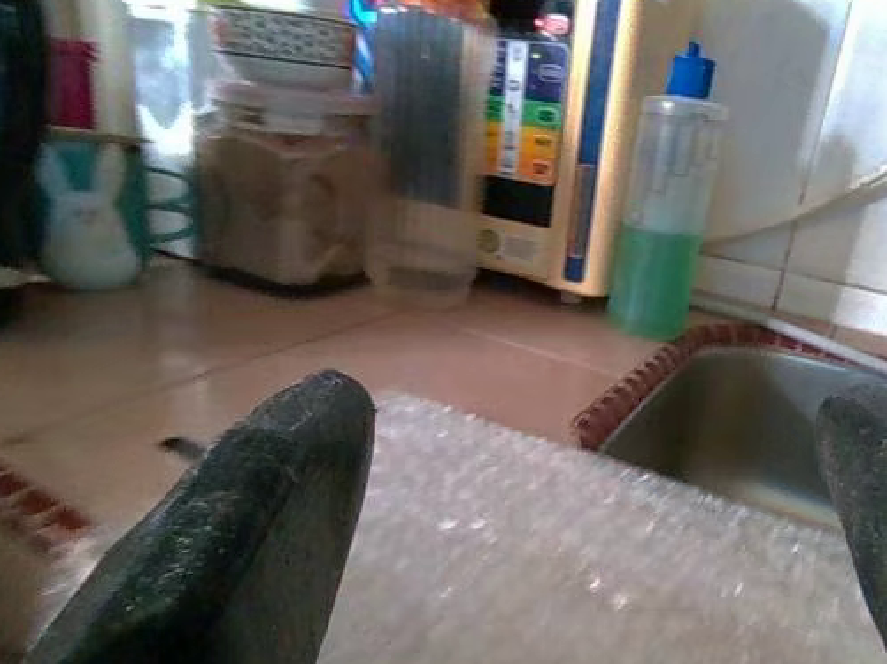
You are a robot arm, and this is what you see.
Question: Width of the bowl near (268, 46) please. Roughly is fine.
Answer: 5 centimeters

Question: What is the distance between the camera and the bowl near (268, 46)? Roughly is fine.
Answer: 49 centimeters

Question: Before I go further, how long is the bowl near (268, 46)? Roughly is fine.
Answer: 9 centimeters

